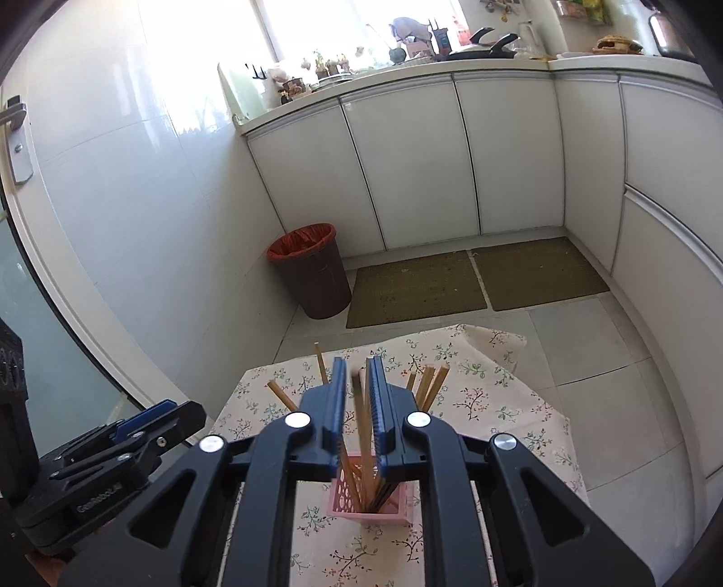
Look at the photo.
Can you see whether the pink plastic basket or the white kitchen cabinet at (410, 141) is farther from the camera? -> the white kitchen cabinet
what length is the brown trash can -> 14.3 in
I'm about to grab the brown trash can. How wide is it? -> 8.4 in
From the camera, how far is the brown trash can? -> 34.9 in
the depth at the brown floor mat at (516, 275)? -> 35.9 in
